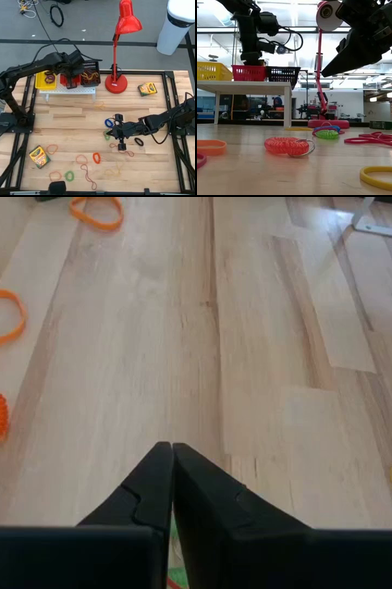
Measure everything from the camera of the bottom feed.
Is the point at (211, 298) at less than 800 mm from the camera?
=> yes
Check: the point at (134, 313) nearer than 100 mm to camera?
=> no
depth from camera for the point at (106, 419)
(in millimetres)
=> ~225 mm
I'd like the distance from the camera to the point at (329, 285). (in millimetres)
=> ~372 mm
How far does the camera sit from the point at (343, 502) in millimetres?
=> ~238 mm
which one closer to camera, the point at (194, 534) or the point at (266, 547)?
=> the point at (266, 547)
